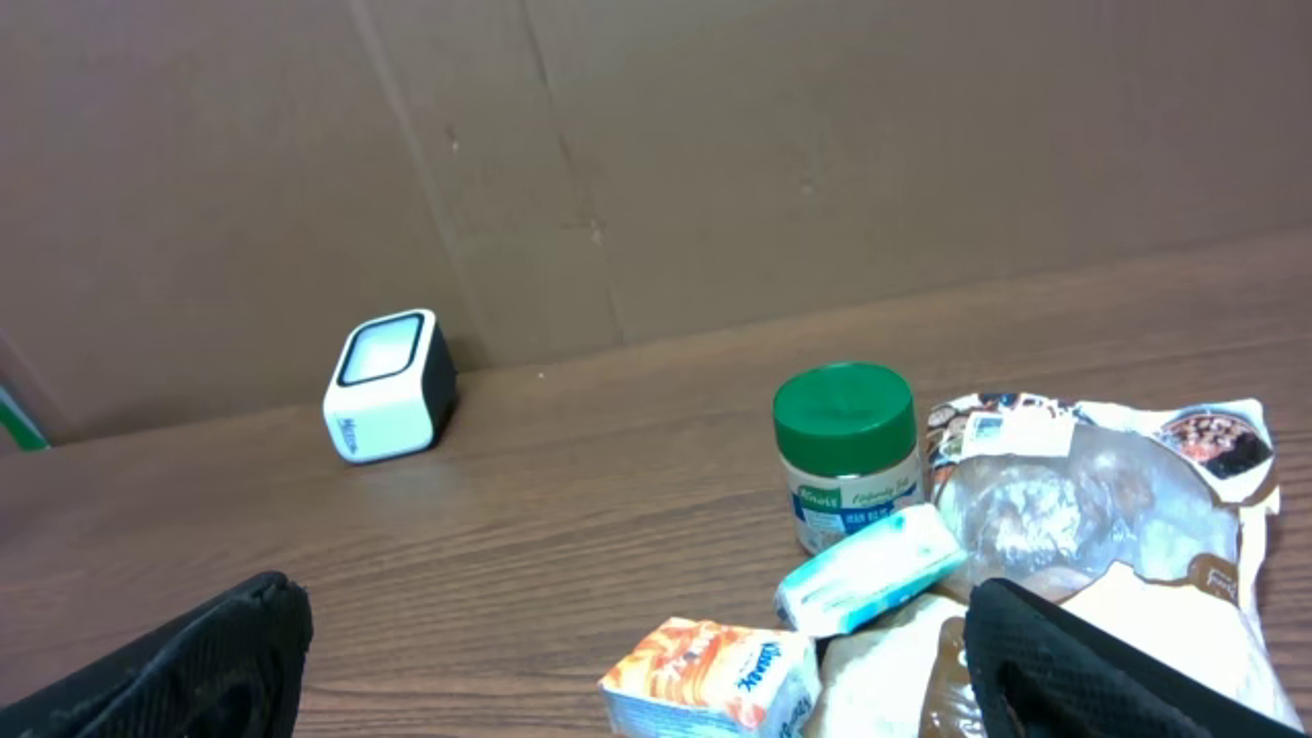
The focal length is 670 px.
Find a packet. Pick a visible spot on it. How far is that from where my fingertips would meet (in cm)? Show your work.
Where the fingertips would meet: pixel (648, 610), depth ≈ 9.5 cm
Packet: pixel (712, 679), depth ≈ 24.3 cm
Ahead = object depth - fingertip depth = 24.3 - 9.5 = 14.8 cm
Right of the fingertips ≈ 2.3 cm
Down from the fingertips ≈ 8.0 cm
Total distance = √(ahead² + right² + down²) = √(14.8² + 2.3² + 8.0²) = 17.0 cm
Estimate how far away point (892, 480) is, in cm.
30.0
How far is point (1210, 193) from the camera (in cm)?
51.3
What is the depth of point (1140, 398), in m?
0.39
